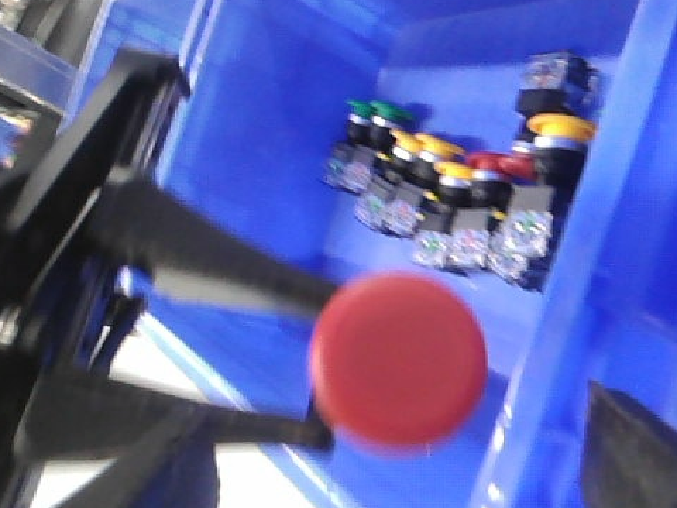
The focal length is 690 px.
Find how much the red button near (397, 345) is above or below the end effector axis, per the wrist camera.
up by 0.3 inches
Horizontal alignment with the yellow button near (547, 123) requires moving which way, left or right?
right
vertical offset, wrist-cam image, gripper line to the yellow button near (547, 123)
up by 0.5 inches
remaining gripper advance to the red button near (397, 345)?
0.9 inches
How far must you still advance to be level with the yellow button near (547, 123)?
10.1 inches
